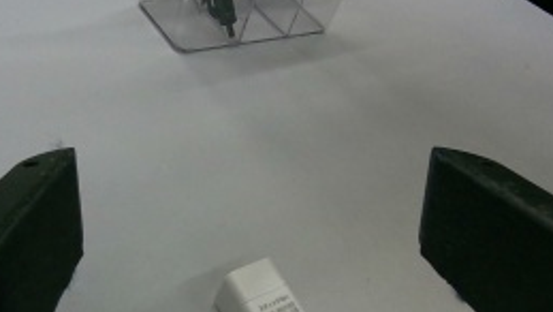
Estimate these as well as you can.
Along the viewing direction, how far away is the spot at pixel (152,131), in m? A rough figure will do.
0.22

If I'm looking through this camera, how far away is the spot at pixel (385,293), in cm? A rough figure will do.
20

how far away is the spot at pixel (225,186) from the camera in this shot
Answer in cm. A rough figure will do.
21

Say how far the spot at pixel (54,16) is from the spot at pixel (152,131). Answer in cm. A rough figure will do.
10

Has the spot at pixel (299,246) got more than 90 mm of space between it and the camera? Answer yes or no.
yes

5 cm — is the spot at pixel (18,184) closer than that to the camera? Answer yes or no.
no

